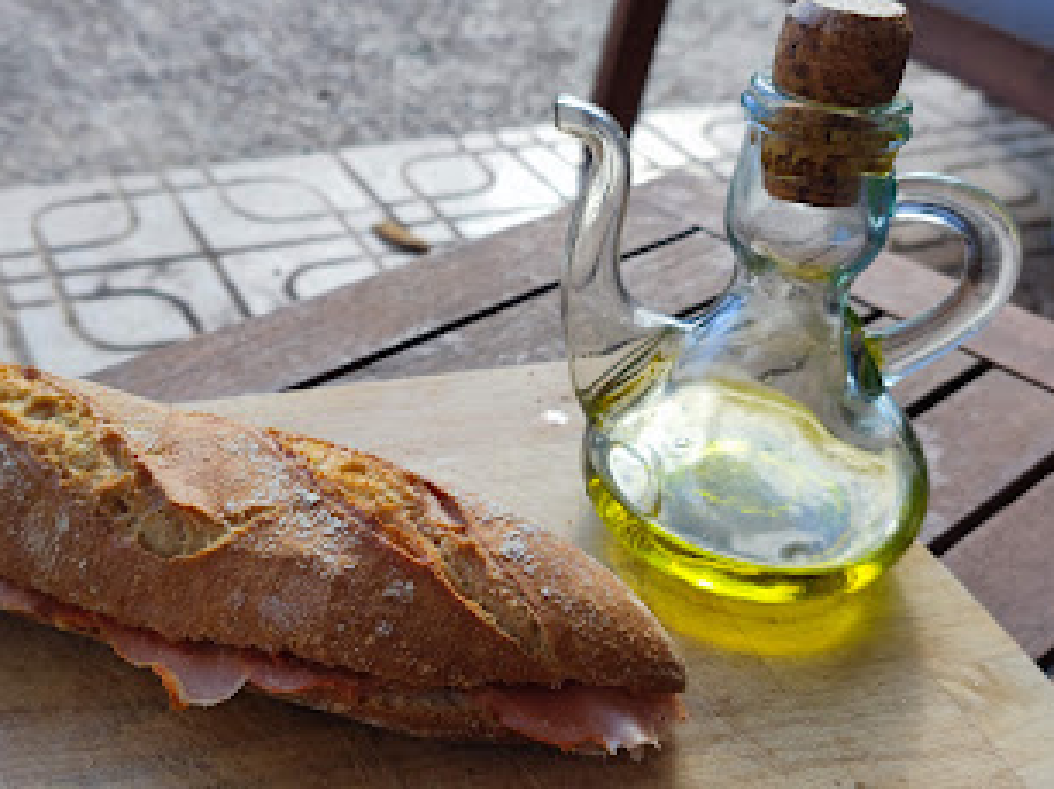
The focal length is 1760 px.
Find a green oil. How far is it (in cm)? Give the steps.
Position in the image: (752, 494)
Edge pixels: (587, 459), (917, 525)
Size in the image = sqrt((917 - 587)**2 + (525 - 459)**2) = 337 px
Real size ~ 8.7 cm
Distance from the camera = focal length * real size / size in the image = 1760 * 8.7 / 337 = 45.4 cm
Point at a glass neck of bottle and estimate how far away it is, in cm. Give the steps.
Position in the image: (814, 187)
Edge pixels: (793, 284), (828, 108)
Size in the image = sqrt((828 - 793)**2 + (284 - 108)**2) = 179 px
Real size ~ 4.2 cm
Distance from the camera = focal length * real size / size in the image = 1760 * 4.2 / 179 = 41.3 cm
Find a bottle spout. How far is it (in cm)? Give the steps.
Position in the image: (597, 253)
Edge pixels: (594, 105), (601, 391)
Size in the image = sqrt((601 - 594)**2 + (391 - 105)**2) = 286 px
Real size ~ 7.5 cm
Distance from the camera = focal length * real size / size in the image = 1760 * 7.5 / 286 = 46.2 cm
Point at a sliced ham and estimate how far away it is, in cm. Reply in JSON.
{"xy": [242, 663], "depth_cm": 41.2}
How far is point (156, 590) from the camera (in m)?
0.416
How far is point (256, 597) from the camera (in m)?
0.409
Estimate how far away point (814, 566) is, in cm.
44.2
